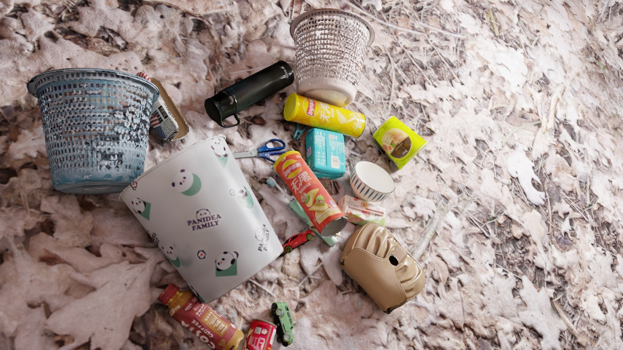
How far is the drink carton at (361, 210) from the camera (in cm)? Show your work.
Opposite edges: (337, 204), (385, 221)
Real size ≈ 12.7 cm
Size in the image = √((385 - 337)² + (221 - 204)²) = 51 px
Focal length ≈ 450 px
Distance from the camera = focal length · real size / size in the image = 450 · 12.7 / 51 = 112.1 cm
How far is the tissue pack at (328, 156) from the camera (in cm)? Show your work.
Opposite edges: (325, 130), (325, 178)
Real size ≈ 12.4 cm
Size in the image = 178 - 130 = 48 px
Distance from the camera = focal length · real size / size in the image = 450 · 12.4 / 48 = 116.2 cm
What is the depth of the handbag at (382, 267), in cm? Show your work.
Opposite edges: (351, 235), (412, 298)
Real size ≈ 20.7 cm
Size in the image = √((412 - 351)² + (298 - 235)²) = 88 px
Distance from the camera = focal length · real size / size in the image = 450 · 20.7 / 88 = 105.9 cm
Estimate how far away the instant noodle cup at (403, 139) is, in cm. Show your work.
Opposite edges: (383, 123), (413, 156)
Real size ≈ 12.5 cm
Size in the image = √((413 - 383)² + (156 - 123)²) = 45 px
Distance from the camera = focal length · real size / size in the image = 450 · 12.5 / 45 = 125.0 cm
